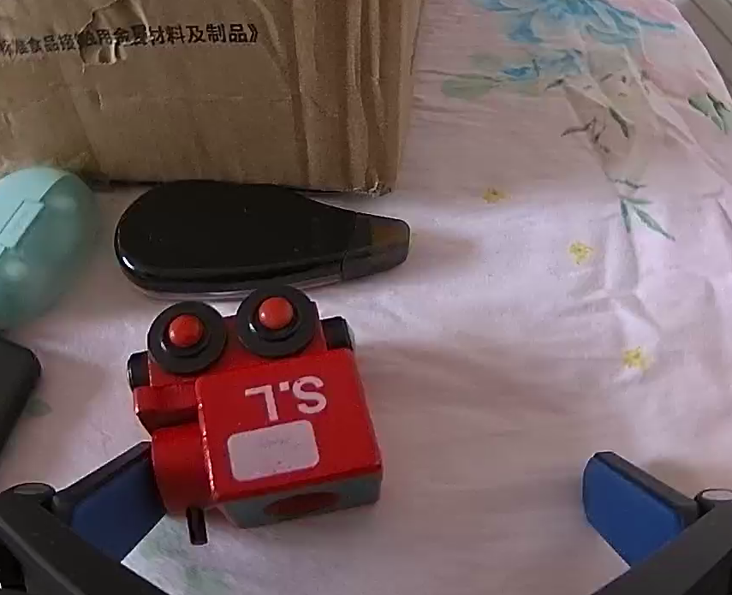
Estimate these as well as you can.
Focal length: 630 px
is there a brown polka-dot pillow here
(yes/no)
No.

Estimate, in the real 3D scene, the distance from pixel (581, 91) to pixel (496, 121).
I get 42 millimetres.

